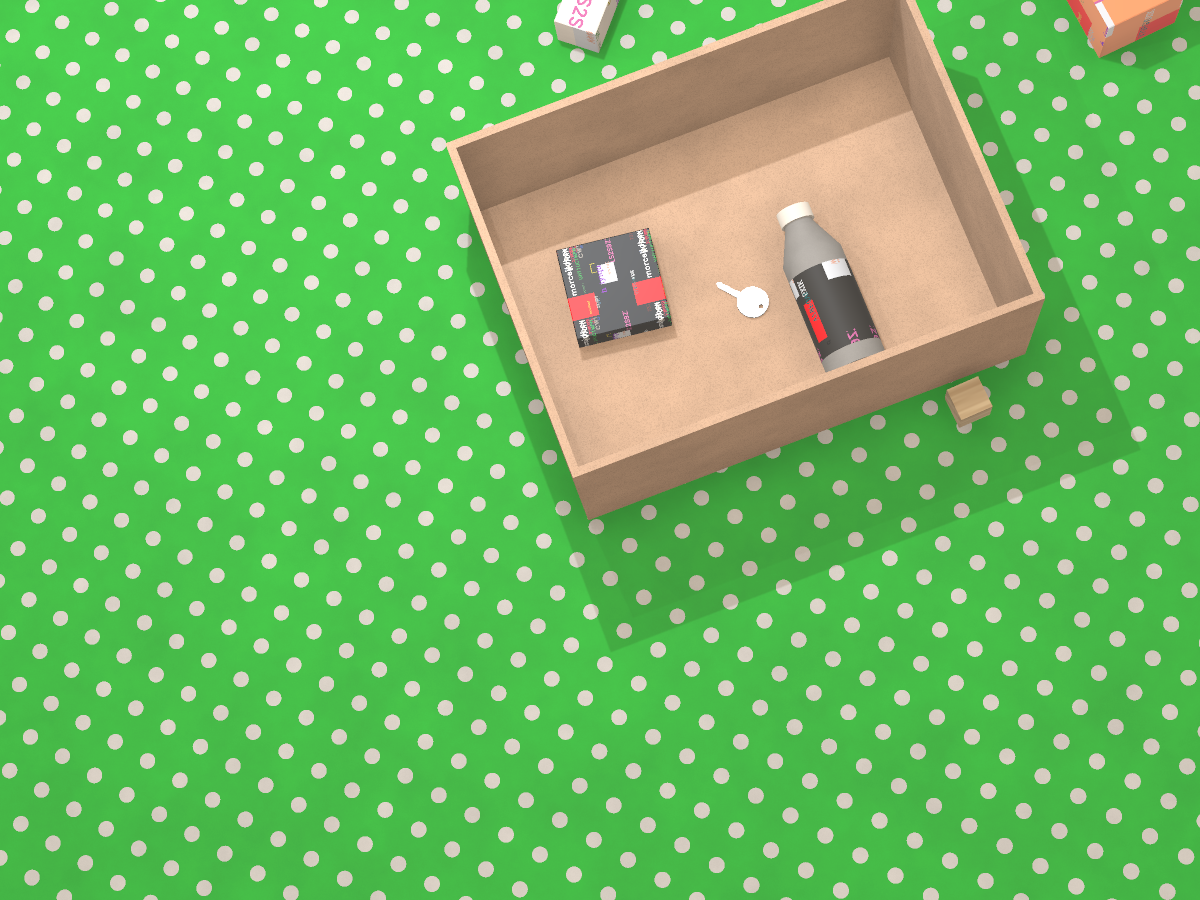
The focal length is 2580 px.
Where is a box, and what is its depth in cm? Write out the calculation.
Position in the image: (614, 288)
Edge pixels: (602, 239), (625, 336)
Apparent span = √((625 − 602)² + (336 − 239)²) = 100 px
Physical span ≈ 8.8 cm
Distance = focal length × physical span / apparent span = 2580 × 8.8 / 100 = 227.0 cm
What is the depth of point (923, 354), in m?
2.074
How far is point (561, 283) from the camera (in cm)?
224.8
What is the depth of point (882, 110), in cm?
226.3
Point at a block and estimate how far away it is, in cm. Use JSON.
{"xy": [968, 402], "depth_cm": 217.3}
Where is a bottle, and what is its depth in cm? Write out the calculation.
Position in the image: (826, 291)
Edge pixels: (794, 295), (851, 272)
Apparent span = √((851 − 794)² + (295 − 272)²) = 61 px
Physical span ≈ 5.1 cm
Distance = focal length × physical span / apparent span = 2580 × 5.1 / 61 = 215.7 cm
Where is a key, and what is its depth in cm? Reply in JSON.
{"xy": [748, 300], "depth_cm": 223.0}
